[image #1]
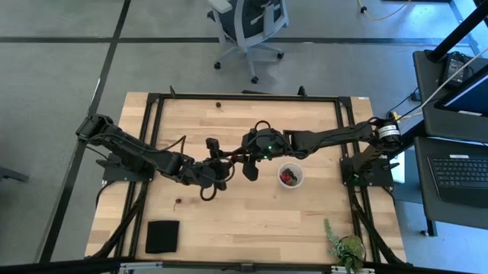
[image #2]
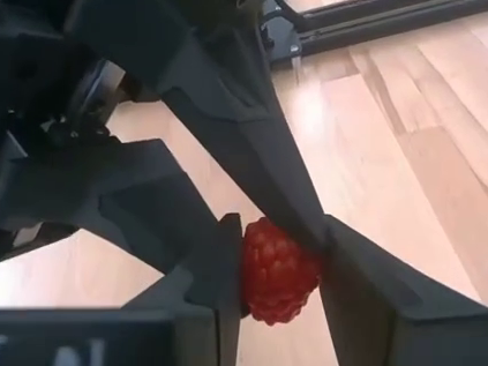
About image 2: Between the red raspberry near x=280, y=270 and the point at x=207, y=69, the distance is 5.3 cm.
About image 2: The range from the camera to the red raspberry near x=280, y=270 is 9.4 cm.
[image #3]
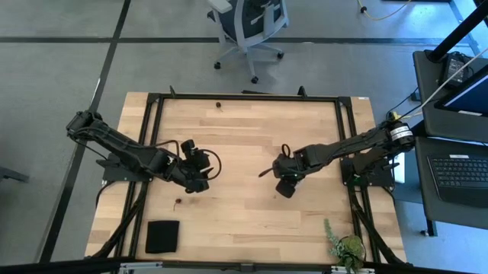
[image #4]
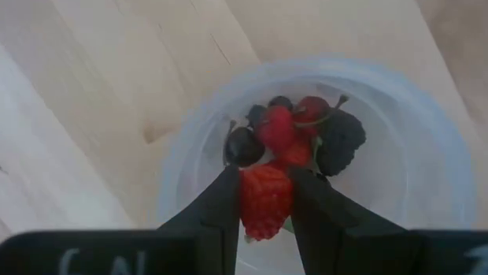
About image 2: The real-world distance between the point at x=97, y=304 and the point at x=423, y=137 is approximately 33.3 cm.
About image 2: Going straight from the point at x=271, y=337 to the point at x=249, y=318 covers 2.2 cm.
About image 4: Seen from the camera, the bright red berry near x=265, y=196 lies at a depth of 9.0 cm.
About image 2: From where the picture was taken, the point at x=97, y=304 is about 32.4 cm away.
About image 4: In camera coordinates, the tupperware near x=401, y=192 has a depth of 16.9 cm.
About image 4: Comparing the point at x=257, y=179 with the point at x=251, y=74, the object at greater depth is the point at x=251, y=74.
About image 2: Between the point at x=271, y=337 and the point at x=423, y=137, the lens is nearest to the point at x=271, y=337.
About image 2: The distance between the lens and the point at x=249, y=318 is 29.0 cm.
